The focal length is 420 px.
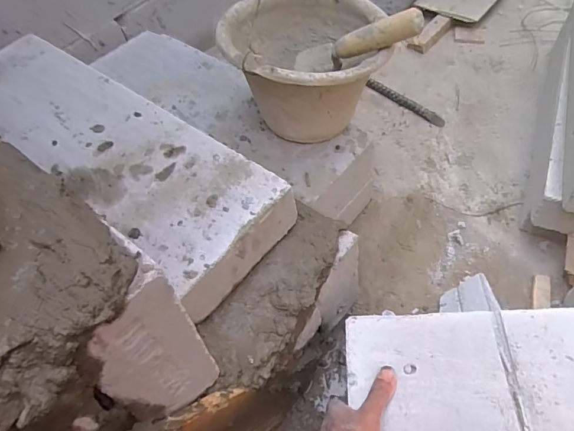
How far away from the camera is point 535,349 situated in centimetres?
47.9

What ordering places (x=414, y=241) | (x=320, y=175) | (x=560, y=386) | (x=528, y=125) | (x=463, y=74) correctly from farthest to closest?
(x=463, y=74)
(x=528, y=125)
(x=414, y=241)
(x=320, y=175)
(x=560, y=386)

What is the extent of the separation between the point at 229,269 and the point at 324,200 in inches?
9.35

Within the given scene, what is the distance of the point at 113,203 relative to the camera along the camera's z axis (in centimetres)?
52.6

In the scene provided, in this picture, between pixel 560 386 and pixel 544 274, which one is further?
pixel 544 274

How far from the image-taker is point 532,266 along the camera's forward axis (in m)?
0.727

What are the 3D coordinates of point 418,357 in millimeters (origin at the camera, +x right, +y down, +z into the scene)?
(158, 170, 497)

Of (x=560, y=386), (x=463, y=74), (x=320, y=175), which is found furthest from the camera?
(x=463, y=74)

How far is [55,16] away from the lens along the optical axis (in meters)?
0.883

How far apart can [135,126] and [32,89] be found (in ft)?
0.686

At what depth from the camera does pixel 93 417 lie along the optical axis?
296 millimetres

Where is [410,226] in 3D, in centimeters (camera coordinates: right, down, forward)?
(24.1, 2.1, 80.8)

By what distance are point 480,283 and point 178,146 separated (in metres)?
0.495

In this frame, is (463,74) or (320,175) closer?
(320,175)

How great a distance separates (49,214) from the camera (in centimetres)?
29.4

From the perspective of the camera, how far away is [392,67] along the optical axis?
1102 mm

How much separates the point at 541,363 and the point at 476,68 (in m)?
0.857

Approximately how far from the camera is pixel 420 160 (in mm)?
906

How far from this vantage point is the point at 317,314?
576 mm

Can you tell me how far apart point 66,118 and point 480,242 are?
2.362 feet

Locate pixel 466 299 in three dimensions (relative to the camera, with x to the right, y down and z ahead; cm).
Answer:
(28.6, 13.4, 65.6)

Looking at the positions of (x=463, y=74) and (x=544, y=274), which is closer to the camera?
(x=544, y=274)

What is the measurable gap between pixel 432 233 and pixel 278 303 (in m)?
0.411
